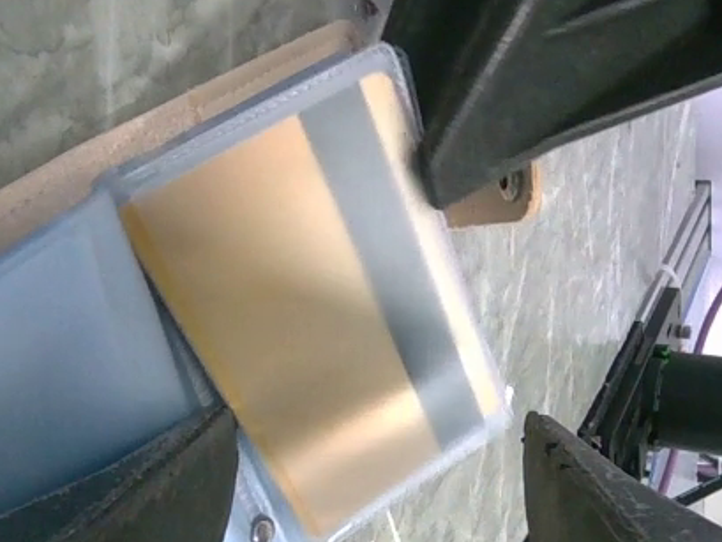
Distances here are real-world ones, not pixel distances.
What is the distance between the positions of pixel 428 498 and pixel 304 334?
11.6cm

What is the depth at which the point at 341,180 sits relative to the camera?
0.14 meters

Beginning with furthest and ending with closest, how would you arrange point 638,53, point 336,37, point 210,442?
1. point 336,37
2. point 638,53
3. point 210,442

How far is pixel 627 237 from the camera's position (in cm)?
43.8

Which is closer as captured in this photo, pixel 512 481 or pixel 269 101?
pixel 269 101

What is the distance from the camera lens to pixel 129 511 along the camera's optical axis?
3.75 inches

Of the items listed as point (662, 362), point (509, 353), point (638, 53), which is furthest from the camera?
point (662, 362)

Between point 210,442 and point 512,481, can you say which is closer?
point 210,442

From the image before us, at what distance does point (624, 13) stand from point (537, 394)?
0.667ft

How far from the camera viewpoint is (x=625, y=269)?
0.44 m

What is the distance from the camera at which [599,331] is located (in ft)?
1.32

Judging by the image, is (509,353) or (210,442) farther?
(509,353)

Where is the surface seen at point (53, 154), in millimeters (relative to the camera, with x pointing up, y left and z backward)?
(18, 47, -122)

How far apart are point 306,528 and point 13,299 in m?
0.08

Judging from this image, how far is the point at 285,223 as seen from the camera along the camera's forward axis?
0.450ft

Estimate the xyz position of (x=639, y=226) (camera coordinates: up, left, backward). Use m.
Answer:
(0.027, -0.173, -0.467)

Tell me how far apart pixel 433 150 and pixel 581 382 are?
0.27 metres

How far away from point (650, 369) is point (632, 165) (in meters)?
0.13

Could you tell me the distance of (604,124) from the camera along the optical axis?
154mm

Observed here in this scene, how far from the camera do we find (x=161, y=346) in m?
0.13

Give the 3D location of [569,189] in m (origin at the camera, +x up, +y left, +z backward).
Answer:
(0.036, -0.094, -0.341)

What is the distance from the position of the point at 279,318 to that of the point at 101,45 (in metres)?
0.05

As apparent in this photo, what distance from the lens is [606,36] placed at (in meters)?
0.15
